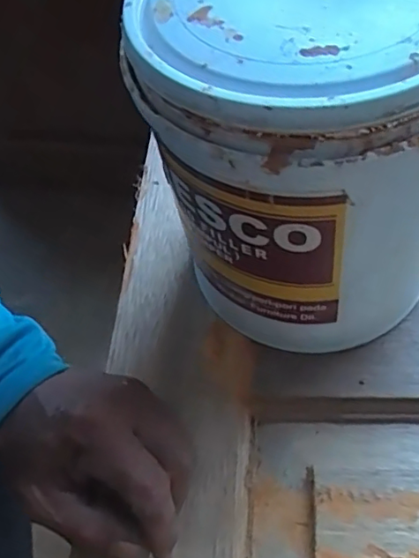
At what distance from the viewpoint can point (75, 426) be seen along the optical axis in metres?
0.306

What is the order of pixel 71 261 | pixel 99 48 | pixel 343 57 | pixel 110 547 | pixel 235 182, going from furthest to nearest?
pixel 71 261
pixel 99 48
pixel 110 547
pixel 235 182
pixel 343 57

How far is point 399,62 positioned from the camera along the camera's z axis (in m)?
0.215

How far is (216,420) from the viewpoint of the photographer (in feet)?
1.217

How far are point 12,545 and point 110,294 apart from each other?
129.7 cm

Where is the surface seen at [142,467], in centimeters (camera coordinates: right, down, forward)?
(-3.4, 9.8, 30.4)

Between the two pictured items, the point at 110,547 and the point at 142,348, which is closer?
the point at 110,547

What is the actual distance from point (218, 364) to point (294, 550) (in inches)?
4.71

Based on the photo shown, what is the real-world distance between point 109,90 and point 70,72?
10.6 centimetres

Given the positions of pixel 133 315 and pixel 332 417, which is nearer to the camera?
pixel 332 417

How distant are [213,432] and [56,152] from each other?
4.319 ft

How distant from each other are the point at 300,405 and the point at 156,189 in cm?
22.1

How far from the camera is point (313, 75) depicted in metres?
0.216

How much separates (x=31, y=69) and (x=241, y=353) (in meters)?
1.101

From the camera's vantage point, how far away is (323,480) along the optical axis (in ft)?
1.131

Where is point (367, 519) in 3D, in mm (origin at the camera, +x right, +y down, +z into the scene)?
(91, 138, 329)

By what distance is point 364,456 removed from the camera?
0.351 m

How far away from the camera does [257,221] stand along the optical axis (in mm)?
270

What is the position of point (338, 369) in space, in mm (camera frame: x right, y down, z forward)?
(85, 60, 373)

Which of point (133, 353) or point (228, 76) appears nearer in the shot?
point (228, 76)

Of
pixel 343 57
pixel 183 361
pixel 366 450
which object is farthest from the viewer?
pixel 183 361

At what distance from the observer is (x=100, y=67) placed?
3.744ft

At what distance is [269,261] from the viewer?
11.66 inches
